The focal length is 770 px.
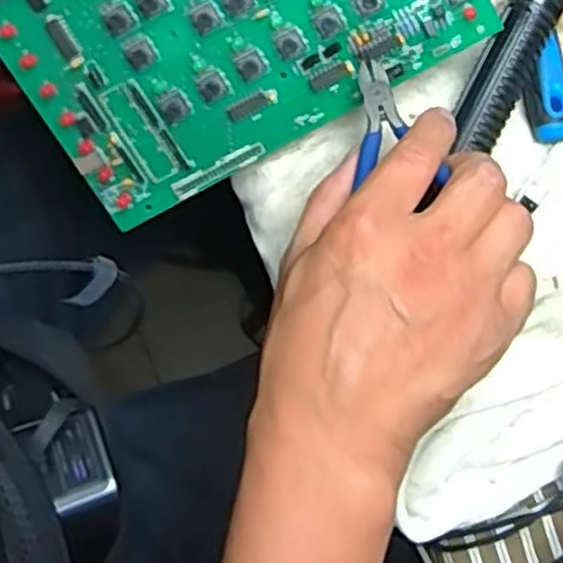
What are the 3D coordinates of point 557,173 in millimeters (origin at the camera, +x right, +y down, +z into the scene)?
(139, -54, 376)

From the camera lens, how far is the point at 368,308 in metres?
0.293

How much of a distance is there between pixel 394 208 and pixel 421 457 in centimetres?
12.4

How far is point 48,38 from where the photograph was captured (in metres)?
0.368

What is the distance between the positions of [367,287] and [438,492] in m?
0.127

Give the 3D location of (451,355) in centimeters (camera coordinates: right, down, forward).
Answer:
(6.4, 2.7, 29.4)

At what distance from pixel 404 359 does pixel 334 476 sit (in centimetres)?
4.9

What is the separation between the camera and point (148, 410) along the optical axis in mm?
574

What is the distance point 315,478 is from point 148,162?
179mm

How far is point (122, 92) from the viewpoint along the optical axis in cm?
37.8

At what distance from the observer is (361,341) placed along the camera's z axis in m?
0.295

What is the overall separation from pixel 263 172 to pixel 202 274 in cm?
64.8

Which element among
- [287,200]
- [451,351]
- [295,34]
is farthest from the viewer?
[287,200]

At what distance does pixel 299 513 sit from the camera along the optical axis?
0.300m

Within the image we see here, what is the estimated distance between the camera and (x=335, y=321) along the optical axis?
29.6 cm

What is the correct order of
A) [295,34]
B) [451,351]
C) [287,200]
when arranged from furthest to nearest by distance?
[287,200] → [295,34] → [451,351]

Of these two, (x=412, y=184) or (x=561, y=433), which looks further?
(x=561, y=433)

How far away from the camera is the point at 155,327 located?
1.039 m

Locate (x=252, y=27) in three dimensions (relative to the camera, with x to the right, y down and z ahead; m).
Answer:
(-0.014, -0.121, 0.357)

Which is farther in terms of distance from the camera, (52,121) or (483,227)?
(52,121)

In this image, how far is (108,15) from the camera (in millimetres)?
359

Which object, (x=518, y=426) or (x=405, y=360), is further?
(x=518, y=426)

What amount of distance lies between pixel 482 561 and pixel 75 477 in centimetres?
19.6
